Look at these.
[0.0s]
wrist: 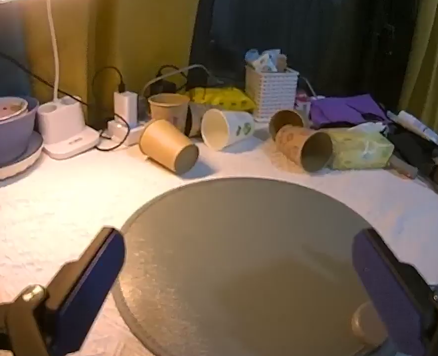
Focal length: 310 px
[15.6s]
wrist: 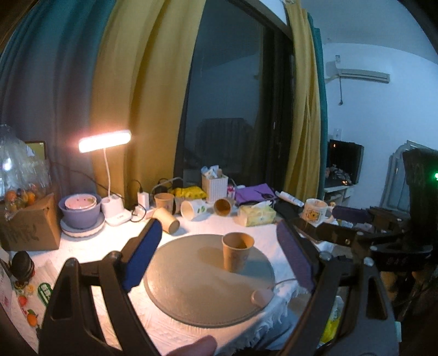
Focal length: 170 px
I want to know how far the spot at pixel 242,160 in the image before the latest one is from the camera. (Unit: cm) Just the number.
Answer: 52.8
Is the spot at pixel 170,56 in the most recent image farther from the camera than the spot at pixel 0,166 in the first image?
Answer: yes
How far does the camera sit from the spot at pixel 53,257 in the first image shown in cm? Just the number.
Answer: 28.9
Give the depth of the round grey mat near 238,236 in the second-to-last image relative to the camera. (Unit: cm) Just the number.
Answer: 35.0
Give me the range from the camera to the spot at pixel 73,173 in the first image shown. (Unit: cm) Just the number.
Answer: 44.3
